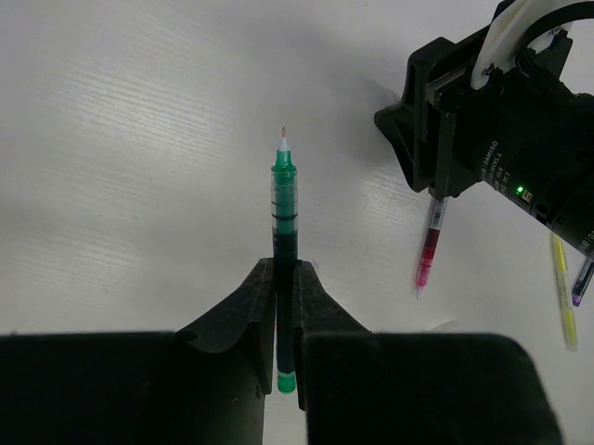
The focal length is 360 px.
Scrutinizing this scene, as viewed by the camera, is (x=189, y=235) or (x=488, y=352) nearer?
(x=488, y=352)

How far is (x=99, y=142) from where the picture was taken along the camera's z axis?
0.240 meters

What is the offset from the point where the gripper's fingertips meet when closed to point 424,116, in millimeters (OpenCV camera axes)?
(73, -76, 45)

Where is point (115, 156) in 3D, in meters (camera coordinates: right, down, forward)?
(-0.125, -0.048, 0.244)

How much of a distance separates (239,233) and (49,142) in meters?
0.138

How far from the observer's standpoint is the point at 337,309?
0.304 feet

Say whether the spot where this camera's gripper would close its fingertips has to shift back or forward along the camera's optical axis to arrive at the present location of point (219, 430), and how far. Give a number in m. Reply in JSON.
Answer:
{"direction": "back", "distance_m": 0.093}

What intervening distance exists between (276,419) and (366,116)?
0.265 metres

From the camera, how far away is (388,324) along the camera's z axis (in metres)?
0.327

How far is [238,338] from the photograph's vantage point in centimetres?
7.0

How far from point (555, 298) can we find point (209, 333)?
427 mm

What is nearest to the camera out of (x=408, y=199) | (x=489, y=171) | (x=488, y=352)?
(x=488, y=352)

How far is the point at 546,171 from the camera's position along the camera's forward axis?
16.0 centimetres

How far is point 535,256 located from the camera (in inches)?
14.42

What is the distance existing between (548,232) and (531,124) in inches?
10.10

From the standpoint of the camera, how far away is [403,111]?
24.2cm

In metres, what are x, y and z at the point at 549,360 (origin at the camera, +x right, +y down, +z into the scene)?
(0.274, 0.145, 0.394)

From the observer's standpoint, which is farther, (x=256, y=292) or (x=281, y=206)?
(x=281, y=206)

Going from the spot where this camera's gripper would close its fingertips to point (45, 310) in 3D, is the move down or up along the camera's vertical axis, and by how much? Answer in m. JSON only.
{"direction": "down", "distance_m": 0.040}

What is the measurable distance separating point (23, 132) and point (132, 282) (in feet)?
0.386

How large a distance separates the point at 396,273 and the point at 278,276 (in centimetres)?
20.8

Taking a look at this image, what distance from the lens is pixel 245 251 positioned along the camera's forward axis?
0.918 ft

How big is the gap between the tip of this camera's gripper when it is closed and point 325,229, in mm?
150

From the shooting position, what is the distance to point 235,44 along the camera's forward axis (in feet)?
0.840

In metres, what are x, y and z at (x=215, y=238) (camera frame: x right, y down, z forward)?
(-0.063, 0.008, 0.272)

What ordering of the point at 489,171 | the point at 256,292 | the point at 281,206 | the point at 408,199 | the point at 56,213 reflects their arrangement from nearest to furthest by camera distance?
the point at 256,292, the point at 281,206, the point at 489,171, the point at 56,213, the point at 408,199

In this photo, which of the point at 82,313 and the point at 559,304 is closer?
the point at 82,313
